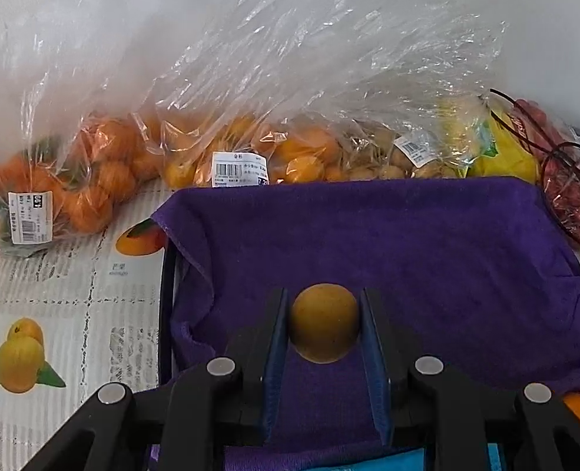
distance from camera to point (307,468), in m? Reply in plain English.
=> The camera sees point (307,468) at a depth of 0.166 m.
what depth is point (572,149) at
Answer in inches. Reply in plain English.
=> The z-distance from the camera to point (572,149) is 12.6 in.
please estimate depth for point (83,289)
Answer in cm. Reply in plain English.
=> Point (83,289) is at a depth of 26.1 cm.
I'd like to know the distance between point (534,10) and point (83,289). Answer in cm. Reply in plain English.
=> Between point (534,10) and point (83,289), the distance is 54.7 cm.
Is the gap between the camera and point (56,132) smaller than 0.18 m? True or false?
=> false
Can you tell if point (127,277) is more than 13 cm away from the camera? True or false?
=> true
